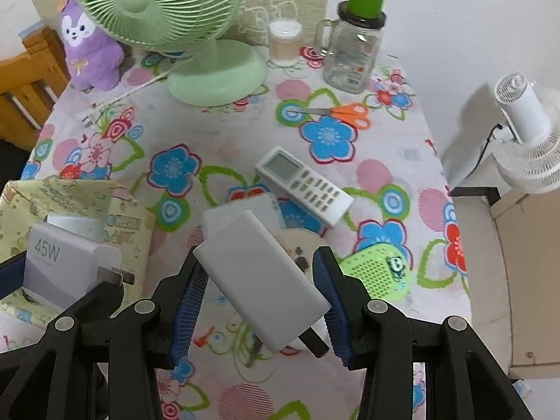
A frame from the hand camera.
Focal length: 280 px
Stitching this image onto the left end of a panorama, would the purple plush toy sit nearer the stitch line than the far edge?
no

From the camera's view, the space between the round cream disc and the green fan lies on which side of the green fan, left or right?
right

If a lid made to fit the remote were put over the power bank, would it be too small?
no

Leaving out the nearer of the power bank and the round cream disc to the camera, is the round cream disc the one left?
yes

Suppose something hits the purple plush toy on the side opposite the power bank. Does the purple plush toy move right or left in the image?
right

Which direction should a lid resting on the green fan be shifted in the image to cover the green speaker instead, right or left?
right

